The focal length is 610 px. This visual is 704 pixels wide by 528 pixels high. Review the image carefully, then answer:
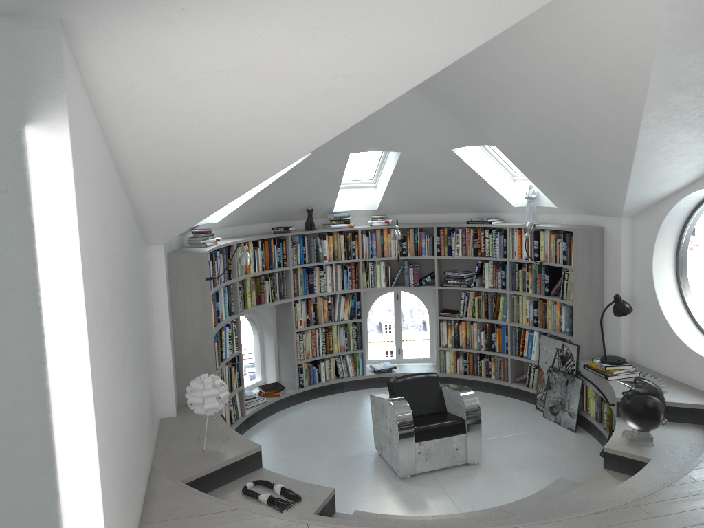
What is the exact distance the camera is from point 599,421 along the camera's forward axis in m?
5.97

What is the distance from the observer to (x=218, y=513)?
3.63 meters

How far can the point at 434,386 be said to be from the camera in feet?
19.5

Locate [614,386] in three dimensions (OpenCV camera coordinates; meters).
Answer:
(2.37, 1.27, 5.52)

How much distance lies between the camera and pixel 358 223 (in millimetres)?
7842

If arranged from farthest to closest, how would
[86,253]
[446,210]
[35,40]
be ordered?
[446,210]
[86,253]
[35,40]

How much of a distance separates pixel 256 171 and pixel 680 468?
3609mm

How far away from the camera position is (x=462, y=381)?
7574 mm

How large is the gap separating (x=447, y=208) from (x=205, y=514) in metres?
4.96

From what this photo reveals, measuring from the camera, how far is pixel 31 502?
8.21 ft

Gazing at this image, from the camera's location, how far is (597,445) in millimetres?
5876

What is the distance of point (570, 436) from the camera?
6.11m

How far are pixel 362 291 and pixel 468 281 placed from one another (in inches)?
51.4

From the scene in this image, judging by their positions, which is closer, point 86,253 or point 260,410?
point 86,253

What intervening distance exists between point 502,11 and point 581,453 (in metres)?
4.53

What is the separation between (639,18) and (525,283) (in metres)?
4.34

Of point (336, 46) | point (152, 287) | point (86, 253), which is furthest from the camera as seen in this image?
point (152, 287)

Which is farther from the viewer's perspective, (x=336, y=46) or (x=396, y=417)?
(x=396, y=417)

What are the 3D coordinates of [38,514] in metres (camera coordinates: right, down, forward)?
(-1.29, 1.11, 2.51)

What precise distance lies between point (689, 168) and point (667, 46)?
6.98 ft

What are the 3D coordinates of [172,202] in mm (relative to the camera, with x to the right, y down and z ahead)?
(-1239, -299, 4217)

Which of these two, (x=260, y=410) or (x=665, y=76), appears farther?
(x=260, y=410)

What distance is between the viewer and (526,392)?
7053 mm
